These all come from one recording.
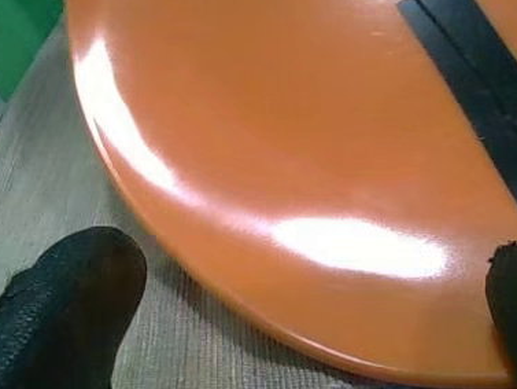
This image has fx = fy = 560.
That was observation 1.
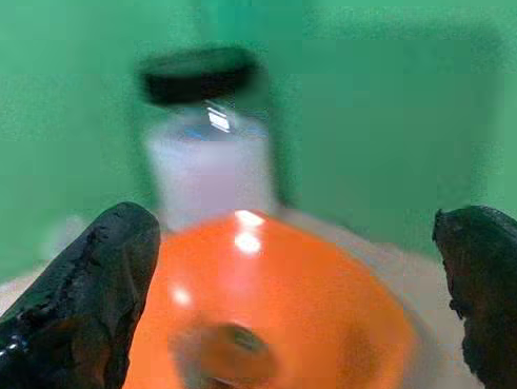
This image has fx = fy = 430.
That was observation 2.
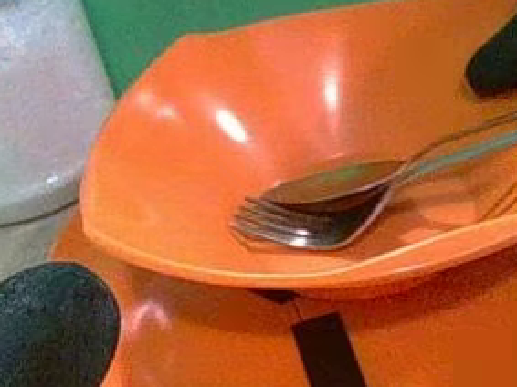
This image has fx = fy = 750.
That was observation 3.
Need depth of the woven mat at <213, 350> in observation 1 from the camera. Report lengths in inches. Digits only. 5.2
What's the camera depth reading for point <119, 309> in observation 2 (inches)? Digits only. 3.1
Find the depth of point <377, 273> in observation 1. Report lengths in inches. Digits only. 4.5
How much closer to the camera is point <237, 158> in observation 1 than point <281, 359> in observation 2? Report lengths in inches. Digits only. 4.9
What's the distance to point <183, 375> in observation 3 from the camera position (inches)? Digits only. 10.1
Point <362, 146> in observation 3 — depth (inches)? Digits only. 13.7
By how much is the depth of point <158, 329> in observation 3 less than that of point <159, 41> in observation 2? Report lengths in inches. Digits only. 4.4
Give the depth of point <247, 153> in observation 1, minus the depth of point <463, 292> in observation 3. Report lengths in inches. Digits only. -4.7
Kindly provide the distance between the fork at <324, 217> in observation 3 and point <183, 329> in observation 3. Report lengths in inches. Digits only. 2.8
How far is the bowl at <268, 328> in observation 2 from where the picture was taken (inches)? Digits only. 11.1
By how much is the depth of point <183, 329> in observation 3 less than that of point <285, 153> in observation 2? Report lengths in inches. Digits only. 4.9
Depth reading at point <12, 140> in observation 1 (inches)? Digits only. 9.4
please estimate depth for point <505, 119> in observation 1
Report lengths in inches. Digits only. 5.0
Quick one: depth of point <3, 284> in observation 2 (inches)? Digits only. 14.6
